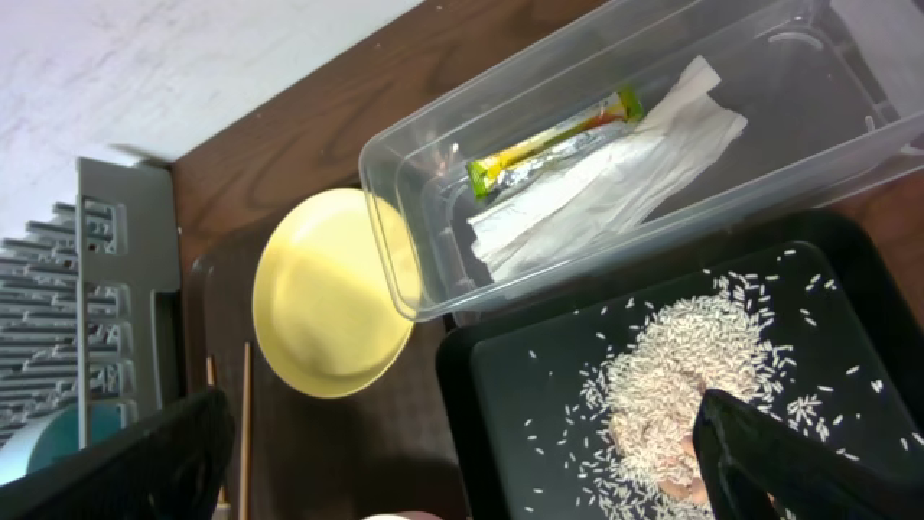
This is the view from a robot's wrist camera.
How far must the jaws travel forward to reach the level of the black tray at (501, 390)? 21.0 cm
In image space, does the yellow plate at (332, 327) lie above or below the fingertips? Above
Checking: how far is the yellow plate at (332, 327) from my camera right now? 43.0 cm
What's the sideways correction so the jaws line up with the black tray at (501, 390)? 3.2 cm to the right
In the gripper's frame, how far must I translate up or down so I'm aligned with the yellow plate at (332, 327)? 16.5 cm down
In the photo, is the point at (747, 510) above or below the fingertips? Below
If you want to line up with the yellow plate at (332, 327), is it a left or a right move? Left
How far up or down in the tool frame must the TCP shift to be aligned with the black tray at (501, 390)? 16.8 cm down
